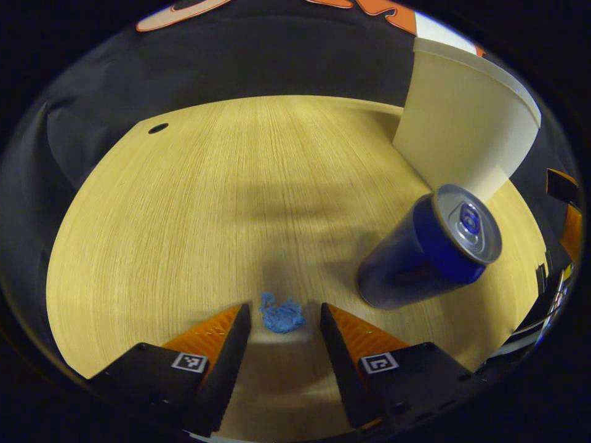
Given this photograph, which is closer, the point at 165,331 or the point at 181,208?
the point at 165,331

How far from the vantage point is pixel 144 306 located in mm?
125

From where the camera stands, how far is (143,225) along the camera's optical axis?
175mm

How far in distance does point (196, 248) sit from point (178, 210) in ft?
0.200

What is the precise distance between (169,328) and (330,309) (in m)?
0.135

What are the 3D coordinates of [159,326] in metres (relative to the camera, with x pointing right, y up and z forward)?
(-0.118, -0.104, 0.117)

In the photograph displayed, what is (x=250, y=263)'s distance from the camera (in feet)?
0.532

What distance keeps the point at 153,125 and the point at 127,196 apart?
0.884 feet

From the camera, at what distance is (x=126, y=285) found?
13.3cm

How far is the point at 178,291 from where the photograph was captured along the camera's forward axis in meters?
0.140

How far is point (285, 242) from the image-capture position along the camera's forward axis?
0.176 m

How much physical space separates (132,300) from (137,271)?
0.115ft

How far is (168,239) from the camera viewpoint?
0.550 feet

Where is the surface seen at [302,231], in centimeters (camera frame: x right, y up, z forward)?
(0.7, -1.0, 18.4)

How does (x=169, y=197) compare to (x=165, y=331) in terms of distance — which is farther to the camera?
(x=169, y=197)

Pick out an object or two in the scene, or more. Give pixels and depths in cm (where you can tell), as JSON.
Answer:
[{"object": "pop can", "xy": [430, 247]}, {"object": "bench", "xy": [189, 215], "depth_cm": 18.6}, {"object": "crumpled paper", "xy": [281, 315]}]

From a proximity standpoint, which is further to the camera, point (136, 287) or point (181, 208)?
point (181, 208)

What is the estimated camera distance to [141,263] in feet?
0.489
